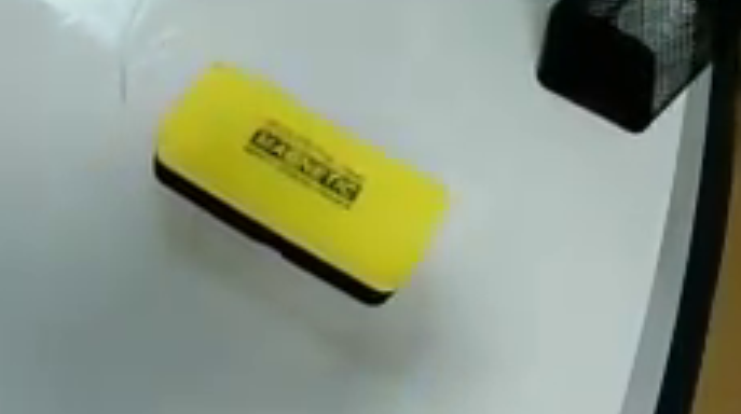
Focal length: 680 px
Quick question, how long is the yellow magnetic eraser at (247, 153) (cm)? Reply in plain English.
Along its longest axis, the yellow magnetic eraser at (247, 153) measures 11.1 centimeters.
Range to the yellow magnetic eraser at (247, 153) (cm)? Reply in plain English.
Measured from the camera, the yellow magnetic eraser at (247, 153) is 25.3 centimeters away.
